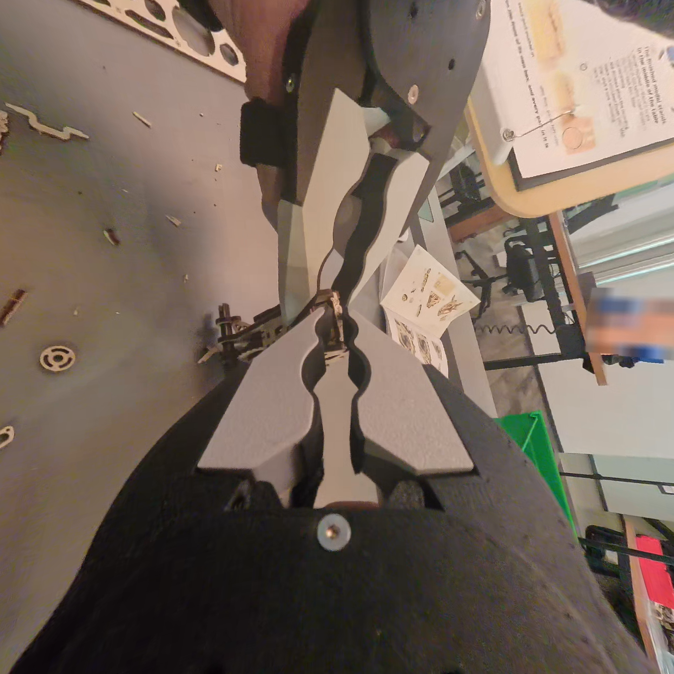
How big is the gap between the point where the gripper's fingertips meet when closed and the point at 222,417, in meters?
0.09

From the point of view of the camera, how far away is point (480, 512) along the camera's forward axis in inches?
2.21

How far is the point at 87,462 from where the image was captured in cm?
14.6

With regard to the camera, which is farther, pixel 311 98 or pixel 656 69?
pixel 656 69

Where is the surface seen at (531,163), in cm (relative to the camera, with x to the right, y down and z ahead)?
(19.0, -17.0, 27.7)

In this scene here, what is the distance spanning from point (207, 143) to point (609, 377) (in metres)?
4.74

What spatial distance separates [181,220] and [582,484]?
20.469ft

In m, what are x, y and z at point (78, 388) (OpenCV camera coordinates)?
(-0.137, 0.027, 0.150)

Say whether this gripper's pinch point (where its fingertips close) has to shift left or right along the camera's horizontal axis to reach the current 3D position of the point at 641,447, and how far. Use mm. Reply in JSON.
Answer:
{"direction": "right", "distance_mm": 3651}

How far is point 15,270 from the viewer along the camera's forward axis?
0.14 m

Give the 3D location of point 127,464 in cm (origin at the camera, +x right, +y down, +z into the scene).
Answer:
(-11.7, 7.1, 15.8)

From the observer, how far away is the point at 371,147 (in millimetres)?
147

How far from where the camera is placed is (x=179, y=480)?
0.199 feet

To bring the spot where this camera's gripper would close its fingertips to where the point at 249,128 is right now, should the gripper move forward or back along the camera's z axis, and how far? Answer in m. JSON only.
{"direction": "back", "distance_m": 0.032}

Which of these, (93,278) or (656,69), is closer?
(93,278)

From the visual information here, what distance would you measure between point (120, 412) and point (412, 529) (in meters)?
0.17

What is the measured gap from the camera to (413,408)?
7.8 cm

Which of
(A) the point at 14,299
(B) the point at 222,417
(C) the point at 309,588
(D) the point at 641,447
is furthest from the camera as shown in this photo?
(D) the point at 641,447

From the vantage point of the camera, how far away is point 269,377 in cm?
8.8

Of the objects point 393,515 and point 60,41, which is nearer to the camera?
point 393,515

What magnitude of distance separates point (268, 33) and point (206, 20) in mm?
81

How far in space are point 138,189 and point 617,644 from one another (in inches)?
10.75

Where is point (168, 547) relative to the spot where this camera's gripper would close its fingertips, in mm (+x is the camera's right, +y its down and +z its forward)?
(-29, 50, -105)

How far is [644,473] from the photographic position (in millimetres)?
3871

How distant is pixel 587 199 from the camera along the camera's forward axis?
0.956 ft

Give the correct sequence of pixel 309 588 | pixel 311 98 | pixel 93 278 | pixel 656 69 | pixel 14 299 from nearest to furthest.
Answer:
pixel 309 588 → pixel 311 98 → pixel 14 299 → pixel 93 278 → pixel 656 69

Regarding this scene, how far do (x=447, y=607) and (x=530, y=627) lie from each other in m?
0.01
